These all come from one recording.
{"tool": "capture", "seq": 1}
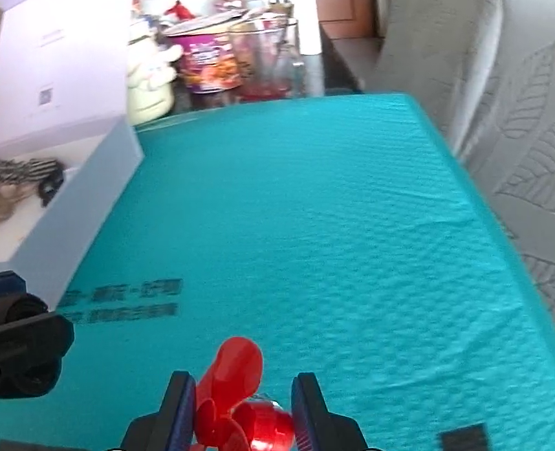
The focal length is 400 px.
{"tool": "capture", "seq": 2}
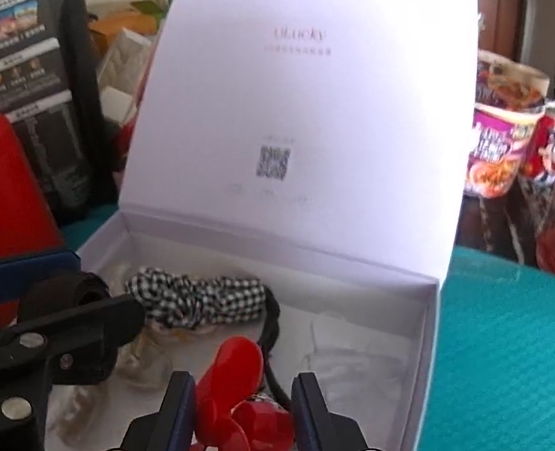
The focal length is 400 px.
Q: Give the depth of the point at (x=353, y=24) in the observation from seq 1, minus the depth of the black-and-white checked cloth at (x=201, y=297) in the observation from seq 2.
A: 333.4 cm
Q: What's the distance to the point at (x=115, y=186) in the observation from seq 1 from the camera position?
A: 35.1 cm
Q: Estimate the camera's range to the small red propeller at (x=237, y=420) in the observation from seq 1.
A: 9.5 cm
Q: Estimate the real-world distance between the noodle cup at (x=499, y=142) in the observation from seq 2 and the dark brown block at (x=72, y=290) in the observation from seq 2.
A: 36.5 cm
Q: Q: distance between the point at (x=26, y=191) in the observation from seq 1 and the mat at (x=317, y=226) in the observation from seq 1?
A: 33.1 cm
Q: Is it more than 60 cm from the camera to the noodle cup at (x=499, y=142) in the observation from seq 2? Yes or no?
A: No
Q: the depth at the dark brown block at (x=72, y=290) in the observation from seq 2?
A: 13.2 cm
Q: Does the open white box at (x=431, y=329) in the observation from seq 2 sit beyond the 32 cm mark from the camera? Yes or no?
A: No
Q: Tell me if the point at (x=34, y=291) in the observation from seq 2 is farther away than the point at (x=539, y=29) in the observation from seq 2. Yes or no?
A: No
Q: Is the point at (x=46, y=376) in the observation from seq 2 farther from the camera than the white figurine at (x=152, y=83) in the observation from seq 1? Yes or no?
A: No
